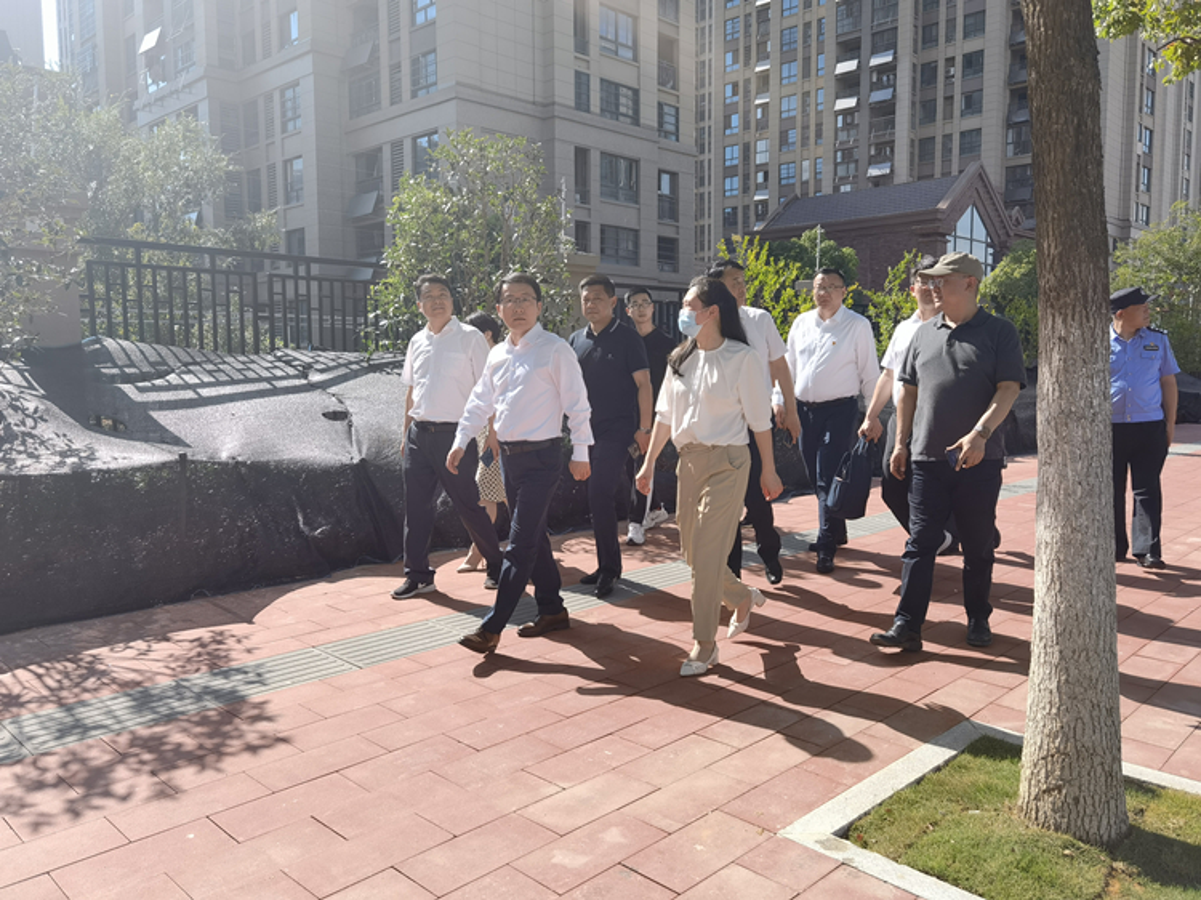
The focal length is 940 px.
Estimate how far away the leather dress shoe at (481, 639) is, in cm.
402.1
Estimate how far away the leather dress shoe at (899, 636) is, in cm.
411.8
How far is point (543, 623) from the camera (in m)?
4.53
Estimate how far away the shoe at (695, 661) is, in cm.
385.2
